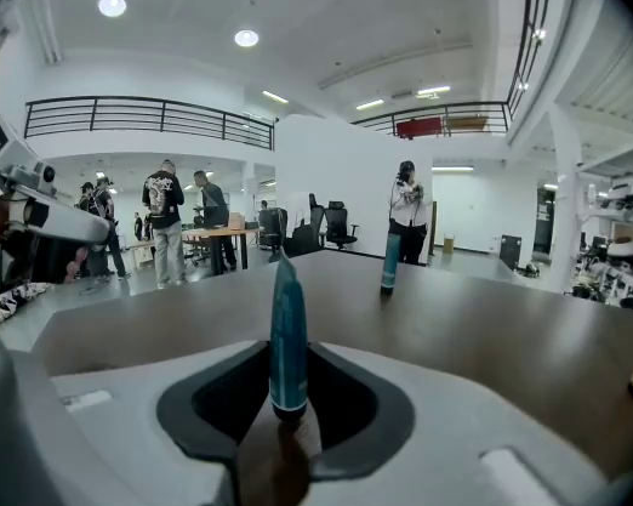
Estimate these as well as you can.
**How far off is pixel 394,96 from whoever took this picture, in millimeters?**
5581

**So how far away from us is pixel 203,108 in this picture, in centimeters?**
311.8

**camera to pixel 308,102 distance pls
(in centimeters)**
569.0

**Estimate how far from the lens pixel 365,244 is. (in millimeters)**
3682

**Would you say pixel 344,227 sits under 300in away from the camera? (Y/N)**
Y

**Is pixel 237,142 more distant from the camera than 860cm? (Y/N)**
N

